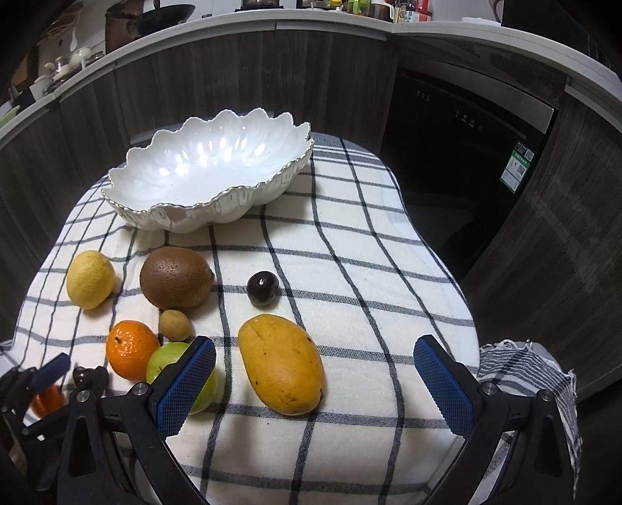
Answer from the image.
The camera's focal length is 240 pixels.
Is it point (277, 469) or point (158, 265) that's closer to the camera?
Point (277, 469).
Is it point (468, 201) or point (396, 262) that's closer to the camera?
Point (396, 262).
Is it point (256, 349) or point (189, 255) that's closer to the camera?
Point (256, 349).
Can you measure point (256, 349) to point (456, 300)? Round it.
~0.19 m.
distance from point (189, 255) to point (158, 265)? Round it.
~0.03 m.
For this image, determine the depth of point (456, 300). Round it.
~0.21 m.
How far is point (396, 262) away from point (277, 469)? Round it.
~0.21 m.
